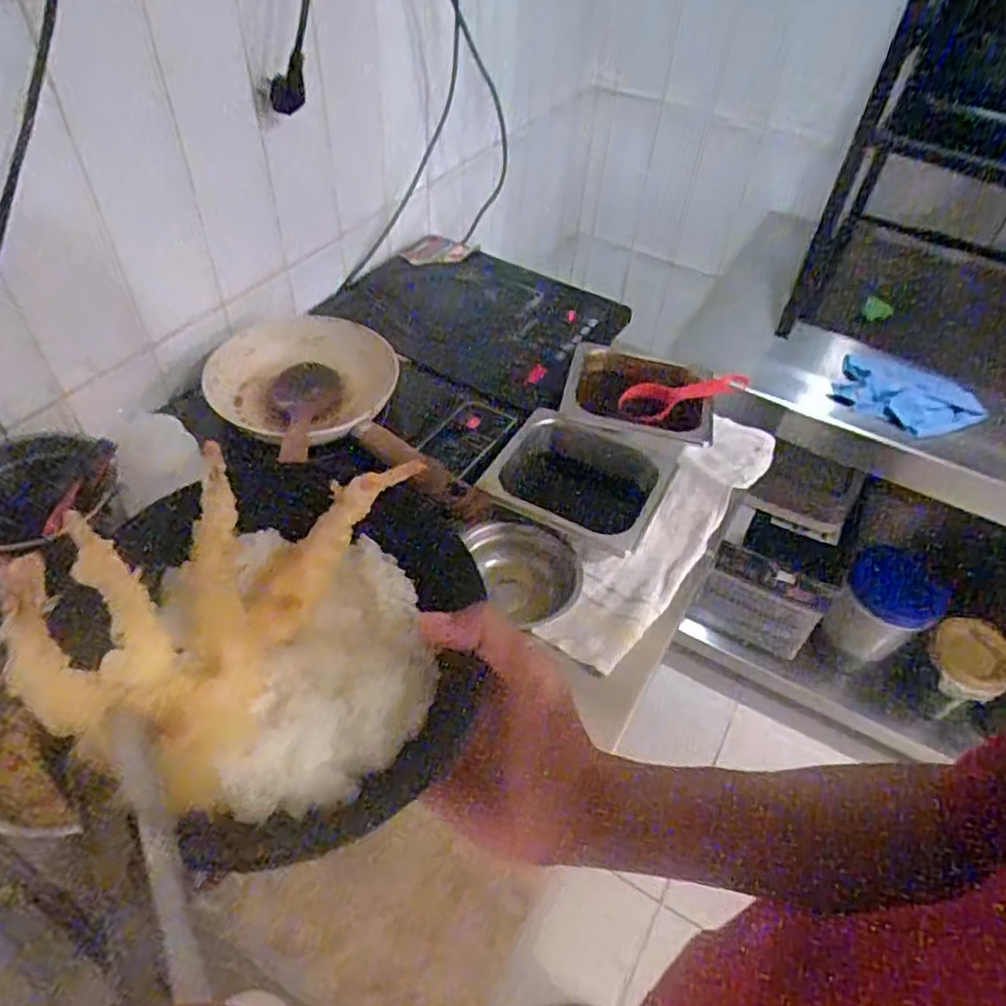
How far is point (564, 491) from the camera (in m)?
0.696
